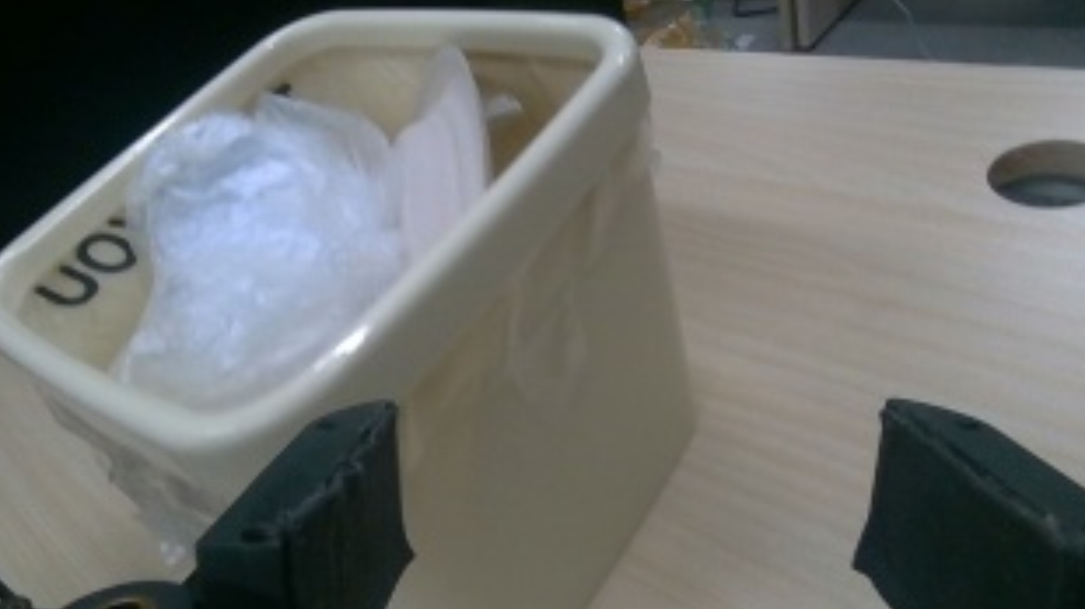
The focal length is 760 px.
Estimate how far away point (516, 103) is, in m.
0.243
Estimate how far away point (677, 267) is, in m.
0.361
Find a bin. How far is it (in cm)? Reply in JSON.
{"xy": [519, 341], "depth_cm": 18.3}
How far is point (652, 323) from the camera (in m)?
0.238
